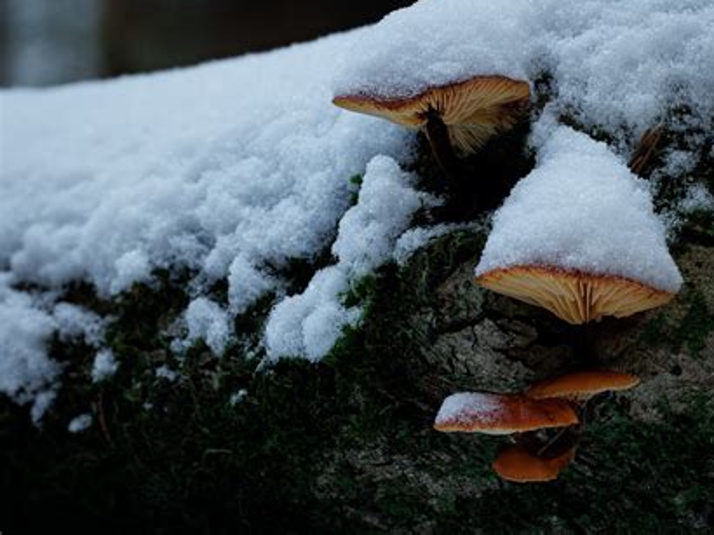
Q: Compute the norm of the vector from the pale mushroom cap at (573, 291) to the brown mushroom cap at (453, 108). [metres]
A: Around 0.060m.
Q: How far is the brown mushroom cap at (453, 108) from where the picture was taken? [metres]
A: Maybe 0.254m.
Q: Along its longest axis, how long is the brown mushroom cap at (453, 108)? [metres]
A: Maybe 0.050m.
